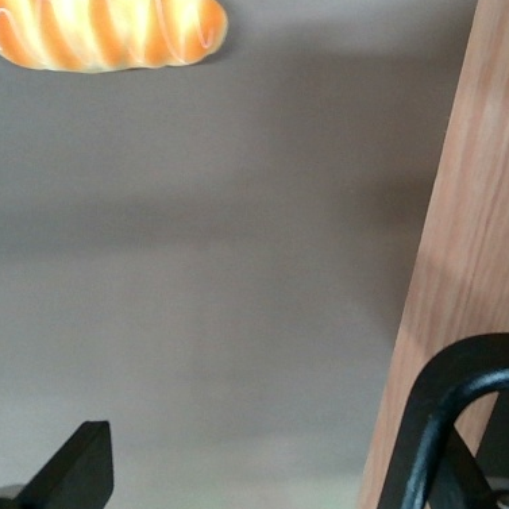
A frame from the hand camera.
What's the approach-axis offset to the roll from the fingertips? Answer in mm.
Counting only the direction the gripper points, the roll is ahead of the jaw tips by 142 millimeters.
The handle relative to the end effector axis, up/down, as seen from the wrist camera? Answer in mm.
Viewed through the wrist-mounted camera, the handle is displaced vertically from the gripper's boresight by 26 millimeters up.
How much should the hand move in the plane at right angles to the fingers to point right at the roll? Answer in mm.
In its own frame, the gripper should go toward the roll by 95 millimeters to the left and 149 millimeters up.
